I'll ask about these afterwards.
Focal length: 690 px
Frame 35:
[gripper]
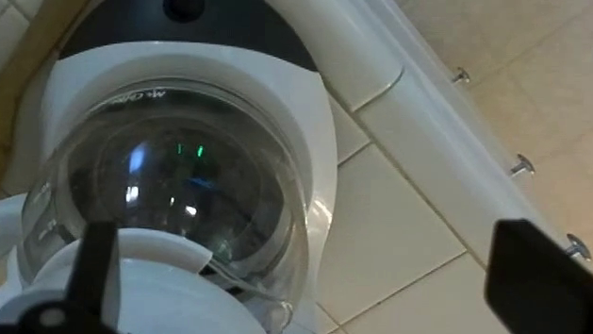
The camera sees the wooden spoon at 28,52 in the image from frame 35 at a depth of 42.2 centimetres.
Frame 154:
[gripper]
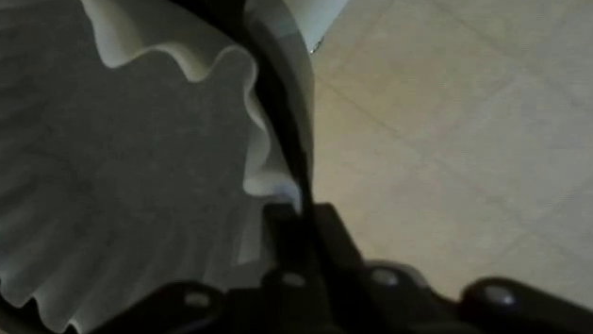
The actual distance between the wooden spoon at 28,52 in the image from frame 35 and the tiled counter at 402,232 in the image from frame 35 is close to 28.4 centimetres.
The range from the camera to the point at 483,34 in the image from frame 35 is 146.0 centimetres.
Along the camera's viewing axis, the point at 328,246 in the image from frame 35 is 51.1 centimetres out.
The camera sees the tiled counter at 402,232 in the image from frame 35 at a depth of 50.7 centimetres.
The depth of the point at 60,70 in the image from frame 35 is 40.2 centimetres.
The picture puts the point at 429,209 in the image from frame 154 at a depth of 145.1 centimetres.
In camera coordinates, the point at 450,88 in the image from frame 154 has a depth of 131.5 centimetres.
